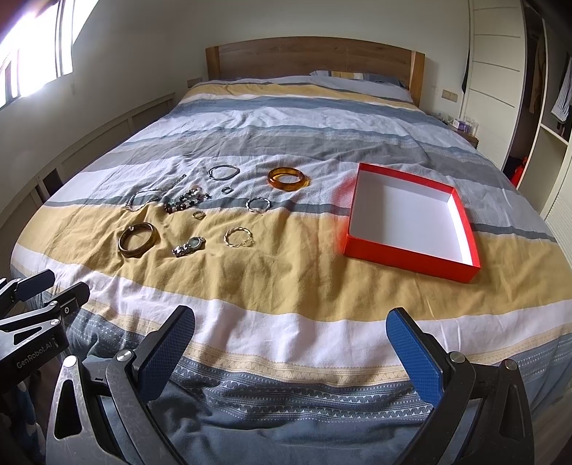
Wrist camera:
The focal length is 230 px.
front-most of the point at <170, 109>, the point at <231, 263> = the point at <231, 263>
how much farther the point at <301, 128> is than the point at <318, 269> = 40.3 cm
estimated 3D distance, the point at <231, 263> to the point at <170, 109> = 230.1 cm
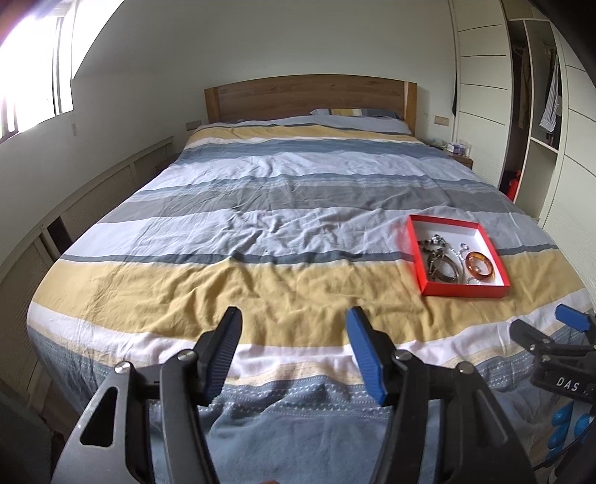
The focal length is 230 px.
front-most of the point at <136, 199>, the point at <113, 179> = the point at <136, 199>
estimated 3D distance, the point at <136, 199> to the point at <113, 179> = 83.3 cm
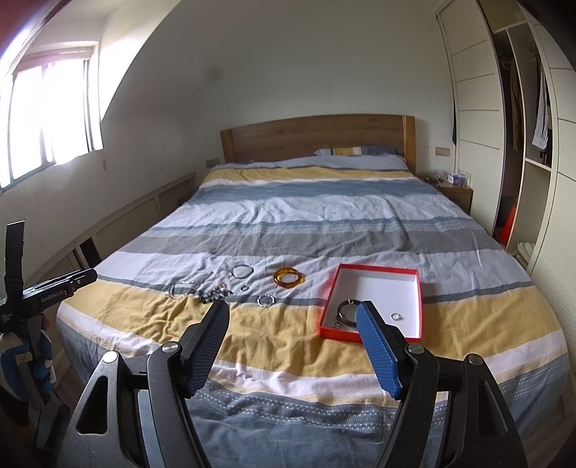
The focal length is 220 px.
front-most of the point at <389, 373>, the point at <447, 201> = the point at <389, 373>
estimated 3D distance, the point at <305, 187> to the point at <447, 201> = 83.2 cm
